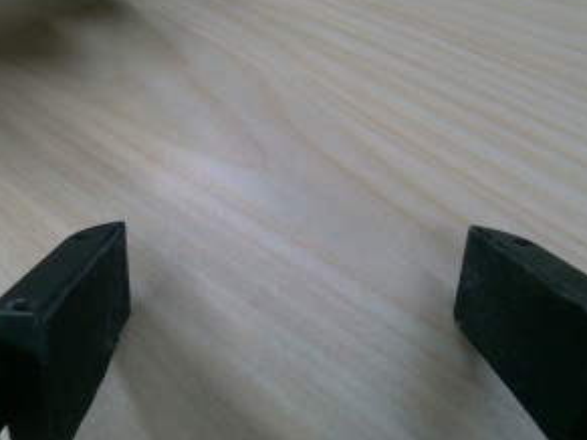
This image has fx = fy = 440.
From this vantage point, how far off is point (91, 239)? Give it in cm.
It's roughly 7.3 centimeters from the lens.
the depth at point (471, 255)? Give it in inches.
Roughly 3.5 inches from the viewpoint.
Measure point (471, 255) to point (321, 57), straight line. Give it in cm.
8.8 centimeters
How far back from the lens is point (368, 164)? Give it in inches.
It's 5.0 inches away.
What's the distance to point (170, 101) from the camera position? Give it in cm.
I'd estimate 13.3 centimeters.
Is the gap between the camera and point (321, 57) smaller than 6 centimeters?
no
